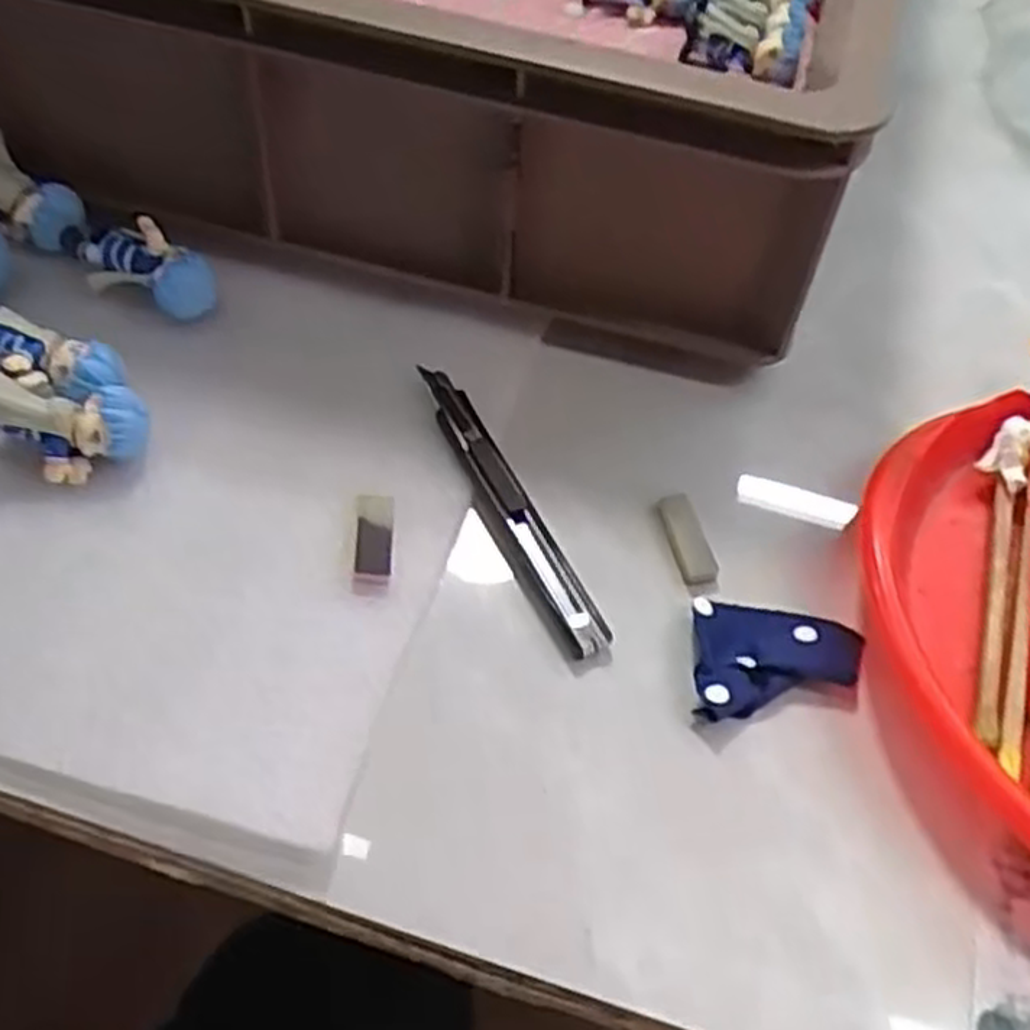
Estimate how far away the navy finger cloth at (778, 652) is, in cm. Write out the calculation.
Opposite edges: (693, 658), (861, 658)
Actual size parallel to the image plane ~ 5.9 cm
Size in the image = 861 - 693 = 168 px
Focal length ~ 1050 px
Depth = focal length * actual size / size in the image = 1050 * 5.9 / 168 = 36.9 cm
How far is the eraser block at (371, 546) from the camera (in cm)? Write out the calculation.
Opposite edges: (375, 495), (371, 587)
Actual size parallel to the image plane ~ 3.4 cm
Size in the image = sqrt((375 - 371)**2 + (587 - 495)**2) = 92 px
Depth = focal length * actual size / size in the image = 1050 * 3.4 / 92 = 38.8 cm
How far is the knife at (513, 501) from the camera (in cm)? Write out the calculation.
Opposite edges: (417, 367), (597, 657)
Actual size parallel to the image plane ~ 13.0 cm
Size in the image = sqrt((597 - 417)**2 + (657 - 367)**2) = 341 px
Depth = focal length * actual size / size in the image = 1050 * 13.0 / 341 = 40.0 cm
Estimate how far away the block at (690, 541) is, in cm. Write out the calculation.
Opposite edges: (667, 495), (707, 588)
Actual size parallel to the image plane ~ 3.8 cm
Size in the image = sqrt((707 - 667)**2 + (588 - 495)**2) = 101 px
Depth = focal length * actual size / size in the image = 1050 * 3.8 / 101 = 39.5 cm
